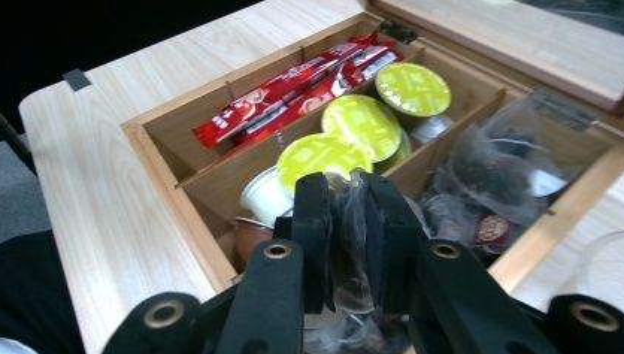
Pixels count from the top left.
Need to know the nearer one: the point at column 27, row 269 or the point at column 394, row 87.
Answer:
the point at column 394, row 87
How far off is the point at column 578, row 57 from whoever took this picture, in centimetres?
Answer:
35.7 centimetres
is the point at column 148, row 93 nearer to camera compared to the point at column 476, row 42
Reply YES or NO.
Answer:
NO
is the point at column 193, row 275 behind the point at column 76, row 221 depth-wise
Reply YES or NO.
Answer:
NO
How distant is the point at column 27, row 269 from the point at column 476, row 42, in centimetres?
Answer:
42.9 centimetres
